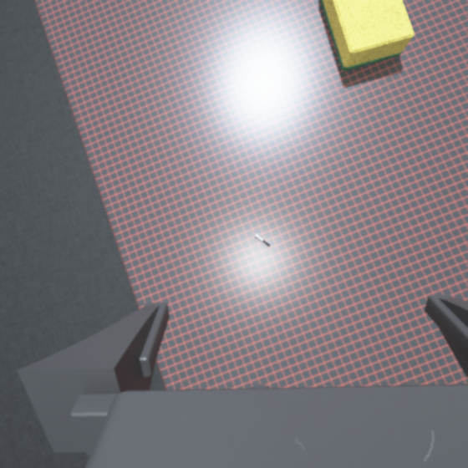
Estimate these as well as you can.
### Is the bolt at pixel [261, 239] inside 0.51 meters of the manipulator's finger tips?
yes

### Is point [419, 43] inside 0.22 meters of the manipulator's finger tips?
no

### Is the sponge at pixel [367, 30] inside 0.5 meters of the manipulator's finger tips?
yes

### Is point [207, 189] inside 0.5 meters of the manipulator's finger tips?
yes

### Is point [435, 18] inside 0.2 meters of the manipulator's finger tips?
no

